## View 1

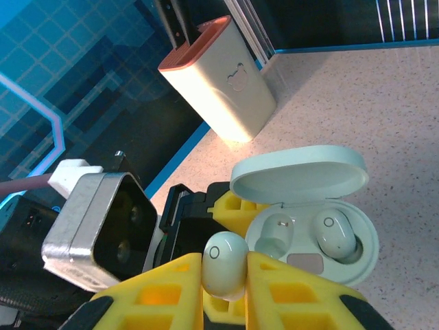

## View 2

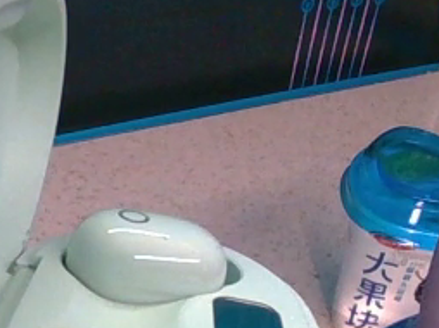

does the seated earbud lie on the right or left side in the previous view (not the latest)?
right

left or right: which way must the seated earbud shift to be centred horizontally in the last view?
right

